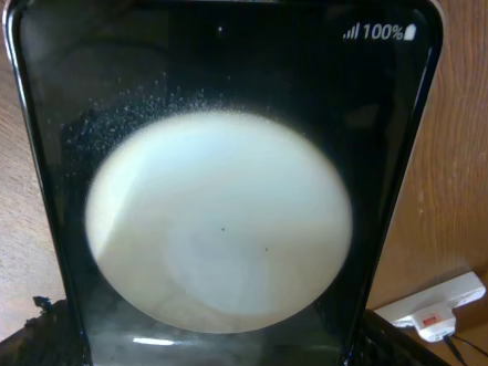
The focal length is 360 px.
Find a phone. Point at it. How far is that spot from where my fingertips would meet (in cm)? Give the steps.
Where the fingertips would meet: at (218, 327), depth ~ 9.5 cm
Phone: at (131, 66), depth ~ 5.9 cm
Ahead = object depth - fingertip depth = 5.9 - 9.5 = -3.6 cm
Right of the fingertips ~ -1.4 cm
Down from the fingertips ~ -5.6 cm
Distance = sqrt(ahead**2 + right**2 + down**2) = sqrt((-3.6)**2 + (-1.4)**2 + (-5.6)**2) = 6.8 cm
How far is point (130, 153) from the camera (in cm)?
6.6
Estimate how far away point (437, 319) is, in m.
0.472
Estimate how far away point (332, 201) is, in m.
0.071
